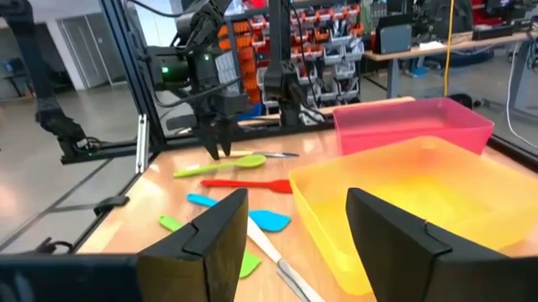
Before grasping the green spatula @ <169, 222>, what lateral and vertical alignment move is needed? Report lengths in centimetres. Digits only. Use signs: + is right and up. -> -17.3, -20.5
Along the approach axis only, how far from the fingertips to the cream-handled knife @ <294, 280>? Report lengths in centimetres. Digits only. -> 14.5
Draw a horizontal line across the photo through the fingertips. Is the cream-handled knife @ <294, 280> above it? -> no
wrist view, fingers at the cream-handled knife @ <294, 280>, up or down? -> down
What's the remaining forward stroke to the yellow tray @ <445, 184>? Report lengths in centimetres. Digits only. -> 28.6
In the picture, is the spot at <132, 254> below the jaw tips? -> yes
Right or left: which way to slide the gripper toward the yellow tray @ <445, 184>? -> right
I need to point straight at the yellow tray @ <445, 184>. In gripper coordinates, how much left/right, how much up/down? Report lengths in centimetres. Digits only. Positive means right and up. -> 26.5, -14.0
